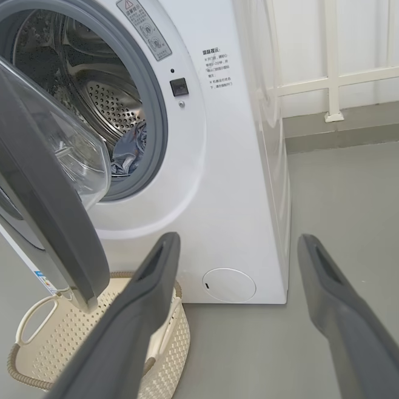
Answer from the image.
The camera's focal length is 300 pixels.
- How far off is the round filter cap at <228, 284> from whoever took this picture (cm)? Reply in plain English.
- Its depth is about 54.7 cm.
- How far off is the surface at <332, 106> from whoever took this picture (cm)? Reply in plain English.
- Its depth is about 99.3 cm.
- How far off is the surface at <30, 357> from whoever took this picture (cm)? Reply in plain English.
- Its depth is about 52.8 cm.
- How far off is the surface at <287, 376> from whoever took this picture (cm)? Reply in plain English.
- Its depth is about 45.6 cm.
- How far off is the surface at <233, 392> from whoever took this picture (cm)? Reply in plain English.
- Its depth is about 46.4 cm.
- How far off is the surface at <290, 304> from whoever took this picture (cm)? Reply in plain English.
- Its depth is about 56.4 cm.
- what's the real distance the round filter cap at <228, 284> to the surface at <30, 357>
In cm, please. Reply in plain English.
- Around 36.2 cm.
- Less than 100 cm from the camera: is that where the surface at <110, 223> is?
- yes
